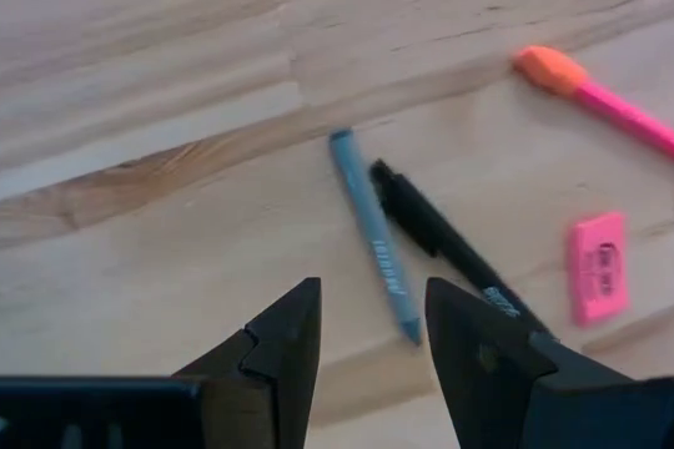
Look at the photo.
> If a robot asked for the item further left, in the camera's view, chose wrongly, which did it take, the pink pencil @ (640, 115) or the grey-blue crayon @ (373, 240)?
the pink pencil
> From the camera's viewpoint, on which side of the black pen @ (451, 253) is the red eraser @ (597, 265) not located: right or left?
left
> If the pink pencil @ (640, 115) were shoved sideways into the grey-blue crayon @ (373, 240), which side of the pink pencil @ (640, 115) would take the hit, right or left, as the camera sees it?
left
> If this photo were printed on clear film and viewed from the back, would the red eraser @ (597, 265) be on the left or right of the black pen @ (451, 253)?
left
